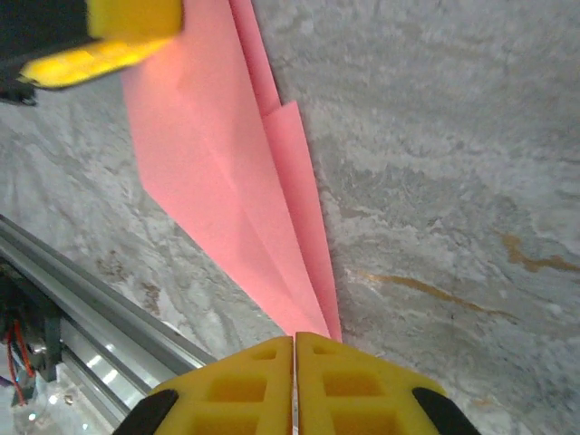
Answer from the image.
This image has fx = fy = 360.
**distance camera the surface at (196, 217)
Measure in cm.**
approximately 15.7 cm

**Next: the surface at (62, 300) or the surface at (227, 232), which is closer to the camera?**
the surface at (227, 232)

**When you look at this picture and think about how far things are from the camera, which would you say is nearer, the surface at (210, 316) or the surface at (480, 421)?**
the surface at (480, 421)

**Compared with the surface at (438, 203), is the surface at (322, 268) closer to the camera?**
no

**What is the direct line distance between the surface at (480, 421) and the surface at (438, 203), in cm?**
approximately 6.0 cm

